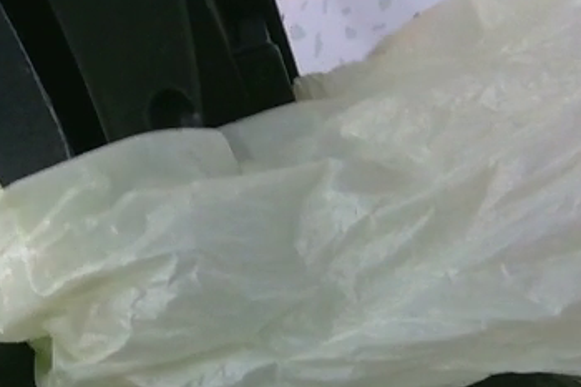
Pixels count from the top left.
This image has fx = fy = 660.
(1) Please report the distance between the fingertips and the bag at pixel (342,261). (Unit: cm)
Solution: 5.7
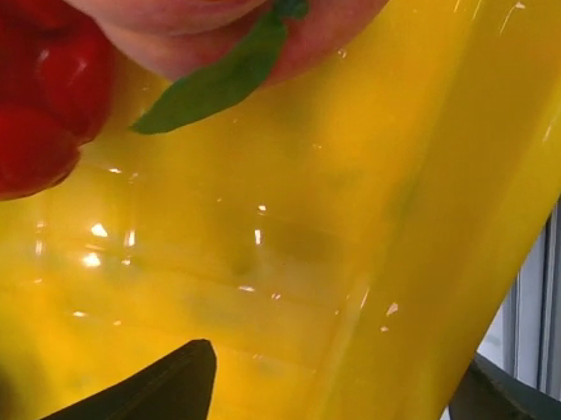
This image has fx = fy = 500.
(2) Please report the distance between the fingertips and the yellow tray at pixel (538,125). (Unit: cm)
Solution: 8.5
